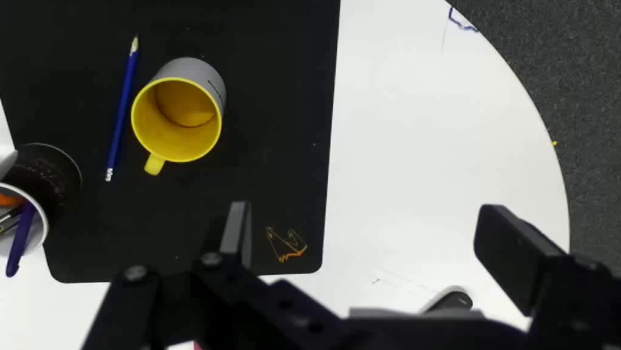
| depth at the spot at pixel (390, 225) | 0.580 m. |
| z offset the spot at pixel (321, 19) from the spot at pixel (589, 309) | 0.349 m. |
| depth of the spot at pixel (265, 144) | 0.500 m. |
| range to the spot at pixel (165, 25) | 0.424 m. |
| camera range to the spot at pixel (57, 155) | 0.459 m. |
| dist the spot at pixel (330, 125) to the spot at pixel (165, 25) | 0.215 m. |
